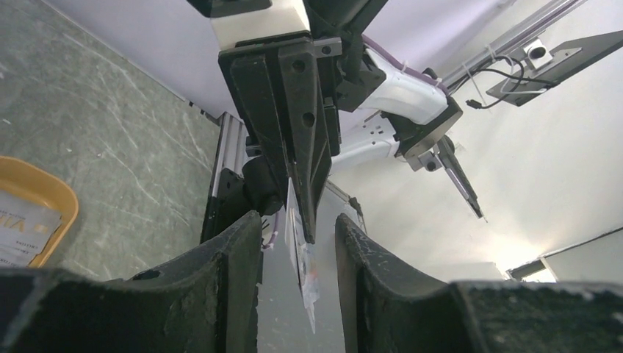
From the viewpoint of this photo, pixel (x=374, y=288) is 63 millimeters away.
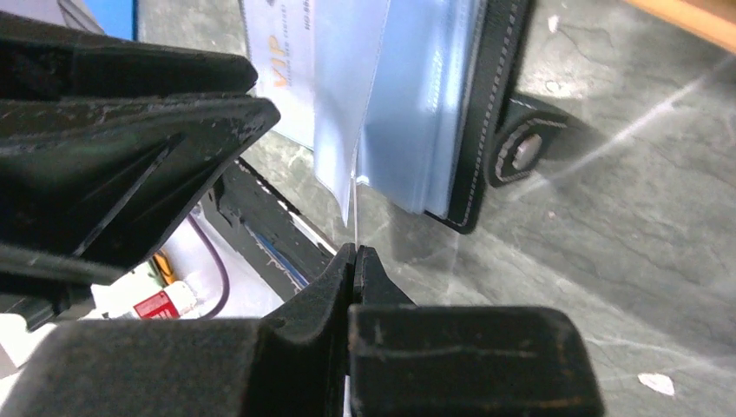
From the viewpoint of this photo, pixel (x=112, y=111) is 103 millimeters away.
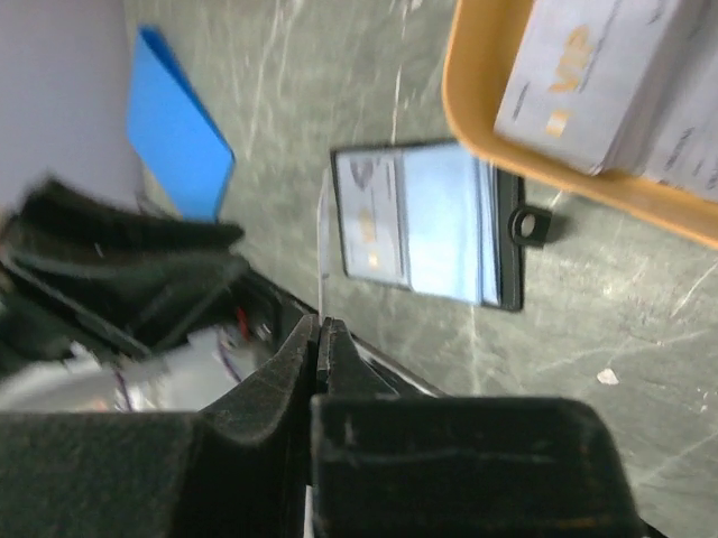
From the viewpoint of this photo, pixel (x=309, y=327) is 132 millimeters away.
